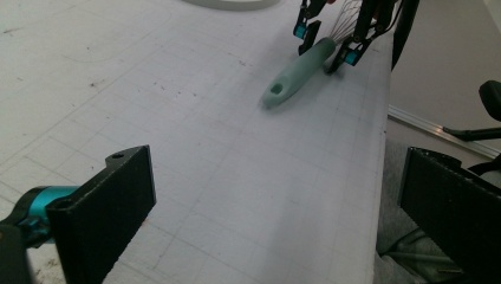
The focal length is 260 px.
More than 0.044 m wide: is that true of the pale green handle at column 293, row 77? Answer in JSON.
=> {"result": false}
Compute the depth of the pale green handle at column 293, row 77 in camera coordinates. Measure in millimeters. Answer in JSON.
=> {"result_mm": 248}
